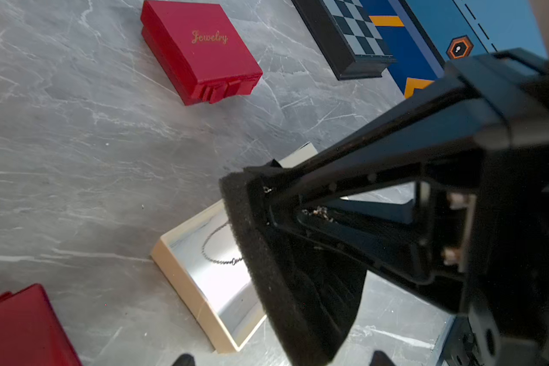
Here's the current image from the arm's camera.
the closed red jewelry box at [200, 49] depth: 26.3 centimetres
width (the closed red jewelry box at [200, 49]): 8.6 centimetres
